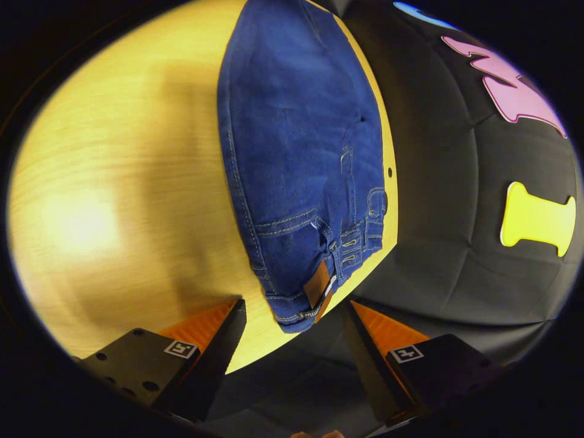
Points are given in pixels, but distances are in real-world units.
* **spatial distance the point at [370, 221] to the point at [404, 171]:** 27.8 cm.
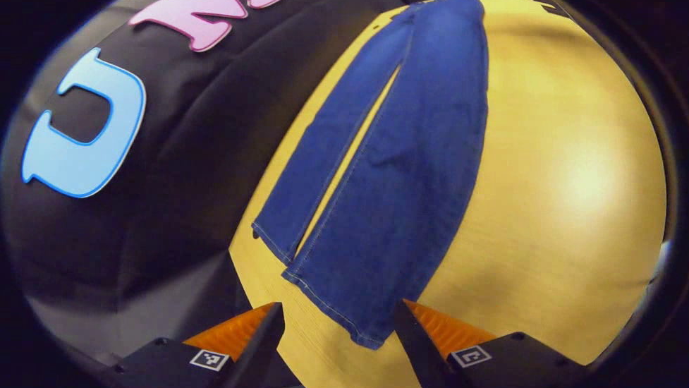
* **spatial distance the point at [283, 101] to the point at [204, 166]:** 27.6 cm.
